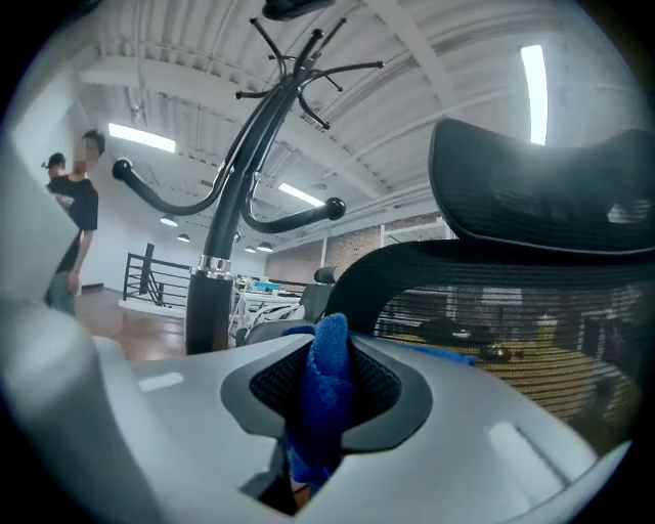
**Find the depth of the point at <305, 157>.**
The depth is 2.292 meters.

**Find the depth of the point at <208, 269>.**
The depth is 0.132 meters.

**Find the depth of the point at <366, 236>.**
The depth is 3.409 meters.

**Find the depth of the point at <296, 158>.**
The depth is 2.325 meters.

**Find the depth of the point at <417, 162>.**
The depth is 2.032 meters.

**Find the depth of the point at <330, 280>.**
The depth is 1.431 meters.

